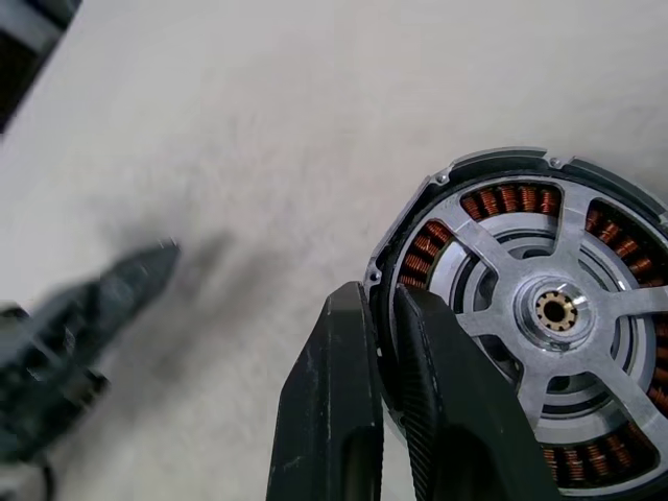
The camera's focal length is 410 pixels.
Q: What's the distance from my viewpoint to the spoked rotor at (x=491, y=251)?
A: 98 mm
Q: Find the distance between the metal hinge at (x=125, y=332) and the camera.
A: not in this picture
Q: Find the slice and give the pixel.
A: not in frame
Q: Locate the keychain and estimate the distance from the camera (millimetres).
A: not in the image
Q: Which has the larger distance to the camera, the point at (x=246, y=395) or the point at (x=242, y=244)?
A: the point at (x=242, y=244)
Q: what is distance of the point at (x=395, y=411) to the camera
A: 97 mm
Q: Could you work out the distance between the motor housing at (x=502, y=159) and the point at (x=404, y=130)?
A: 87 mm
